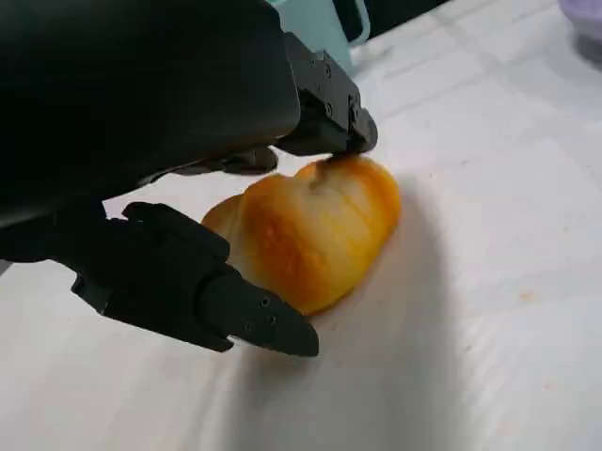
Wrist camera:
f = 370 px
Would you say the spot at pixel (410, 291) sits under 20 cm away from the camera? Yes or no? Yes.
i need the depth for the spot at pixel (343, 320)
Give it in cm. About 14.9 cm.
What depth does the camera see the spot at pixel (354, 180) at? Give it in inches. About 6.0 in.
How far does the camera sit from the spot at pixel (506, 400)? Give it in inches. About 4.0 in.
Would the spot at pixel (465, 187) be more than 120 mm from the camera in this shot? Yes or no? Yes.
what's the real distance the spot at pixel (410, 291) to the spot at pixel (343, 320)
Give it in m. About 0.029 m.
